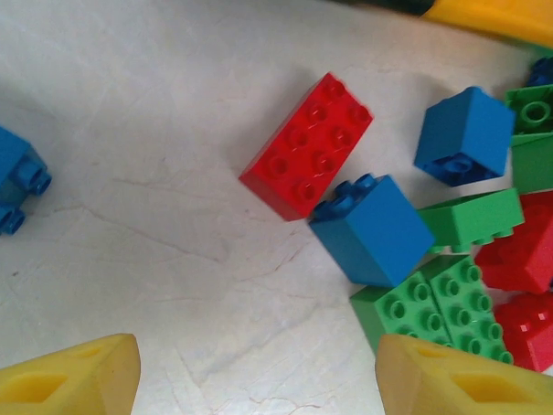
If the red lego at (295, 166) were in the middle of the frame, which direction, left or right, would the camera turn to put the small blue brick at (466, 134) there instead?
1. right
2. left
1. right
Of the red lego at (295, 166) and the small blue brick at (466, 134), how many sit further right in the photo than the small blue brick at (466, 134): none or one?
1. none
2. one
1. none
